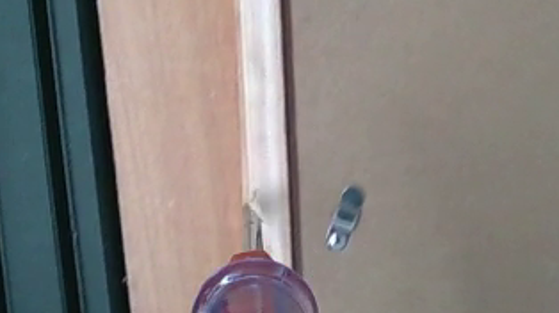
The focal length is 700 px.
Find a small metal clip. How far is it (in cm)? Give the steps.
Location: (346, 219)
Edges: (333, 249), (358, 188)
Span in the image = √((358 − 333)² + (249 − 188)²) = 66 px
Actual span ≈ 2.4 cm
Depth = focal length × actual span ÷ span in the image = 700 × 2.4 ÷ 66 = 25.5 cm
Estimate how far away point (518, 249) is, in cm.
24.7
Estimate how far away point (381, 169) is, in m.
0.25
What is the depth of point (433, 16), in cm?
24.8
